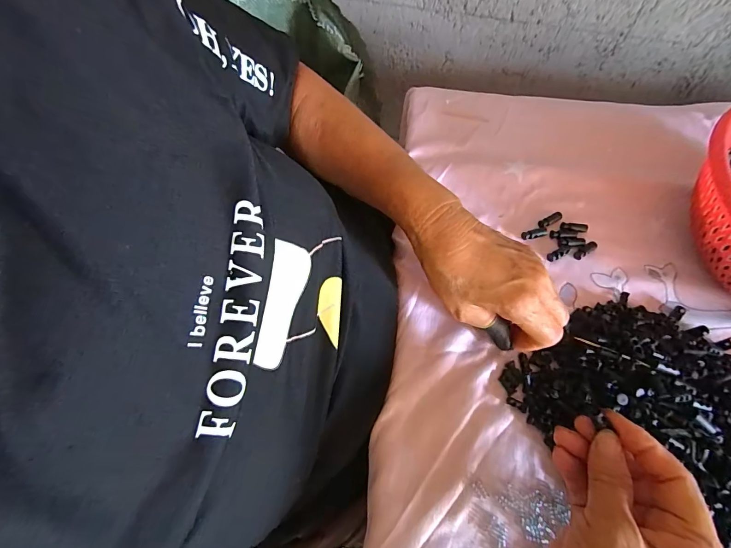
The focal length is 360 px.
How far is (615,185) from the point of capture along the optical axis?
396mm

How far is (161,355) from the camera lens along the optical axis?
17.2cm

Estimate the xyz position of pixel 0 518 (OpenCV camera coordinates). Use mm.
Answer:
(-132, 88, 130)

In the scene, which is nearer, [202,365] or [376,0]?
[202,365]

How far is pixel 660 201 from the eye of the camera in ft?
1.28

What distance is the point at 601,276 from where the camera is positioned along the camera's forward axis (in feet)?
1.15

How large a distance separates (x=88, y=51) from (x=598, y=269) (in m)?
0.41

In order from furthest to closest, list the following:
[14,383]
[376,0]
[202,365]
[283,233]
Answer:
[376,0] → [283,233] → [202,365] → [14,383]

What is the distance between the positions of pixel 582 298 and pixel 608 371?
73 mm

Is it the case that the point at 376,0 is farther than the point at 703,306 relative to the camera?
Yes

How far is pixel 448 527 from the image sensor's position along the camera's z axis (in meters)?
0.26

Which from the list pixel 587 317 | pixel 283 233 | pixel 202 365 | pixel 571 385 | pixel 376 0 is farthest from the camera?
pixel 376 0

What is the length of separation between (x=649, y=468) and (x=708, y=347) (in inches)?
6.40

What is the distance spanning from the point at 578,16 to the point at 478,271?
59.6 centimetres

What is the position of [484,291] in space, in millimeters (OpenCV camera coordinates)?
(85, 13, 258)

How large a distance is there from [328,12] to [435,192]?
0.40 meters

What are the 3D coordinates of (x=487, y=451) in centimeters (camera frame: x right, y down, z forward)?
(9.5, 13.8, 28.1)

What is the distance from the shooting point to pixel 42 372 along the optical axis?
136mm

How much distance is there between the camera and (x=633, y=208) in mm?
385

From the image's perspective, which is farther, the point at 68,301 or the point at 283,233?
the point at 283,233

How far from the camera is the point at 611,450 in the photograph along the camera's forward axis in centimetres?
22.0

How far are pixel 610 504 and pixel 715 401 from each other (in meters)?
0.17

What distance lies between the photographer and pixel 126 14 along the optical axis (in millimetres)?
177
